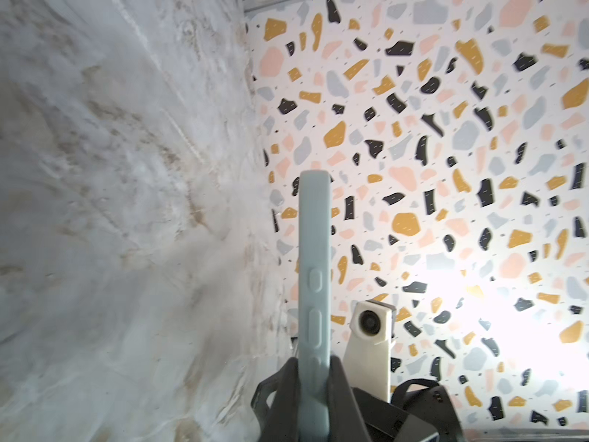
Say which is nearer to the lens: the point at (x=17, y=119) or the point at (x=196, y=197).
The point at (x=17, y=119)
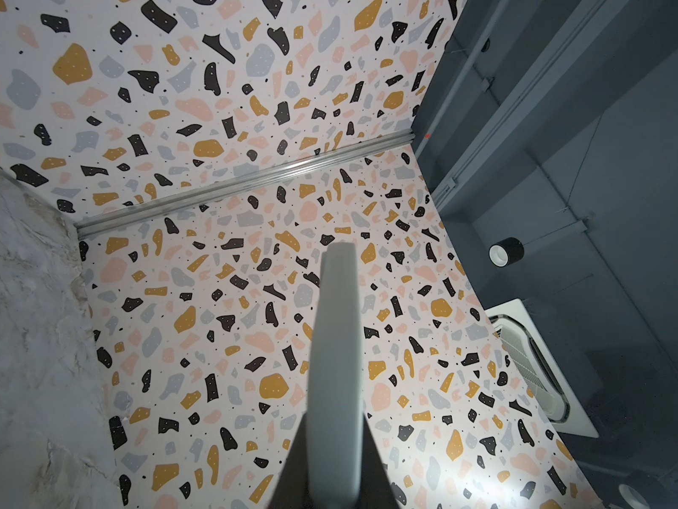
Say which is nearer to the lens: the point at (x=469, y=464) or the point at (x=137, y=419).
The point at (x=137, y=419)
